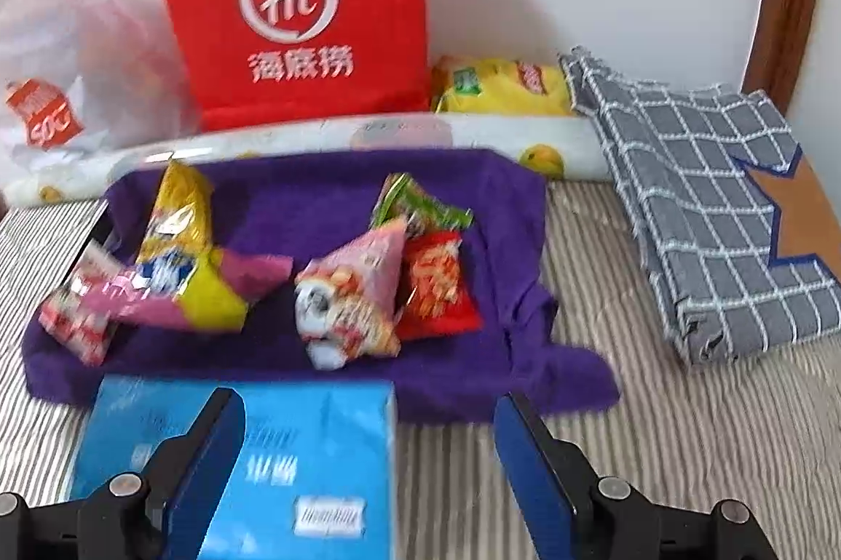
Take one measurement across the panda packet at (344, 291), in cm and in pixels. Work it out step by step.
Real span ≈ 5.5 cm
Edges: (295, 289), (396, 295)
Span in the image = √((396 − 295)² + (295 − 289)²) = 101 px
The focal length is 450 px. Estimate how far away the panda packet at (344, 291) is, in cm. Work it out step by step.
Depth = focal length × real span ÷ span in the image = 450 × 5.5 ÷ 101 = 24.5 cm
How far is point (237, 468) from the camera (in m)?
0.170
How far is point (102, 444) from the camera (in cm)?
17.8
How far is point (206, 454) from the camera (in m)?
0.085
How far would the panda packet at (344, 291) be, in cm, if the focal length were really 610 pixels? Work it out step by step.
Depth = focal length × real span ÷ span in the image = 610 × 5.5 ÷ 101 = 33.2 cm
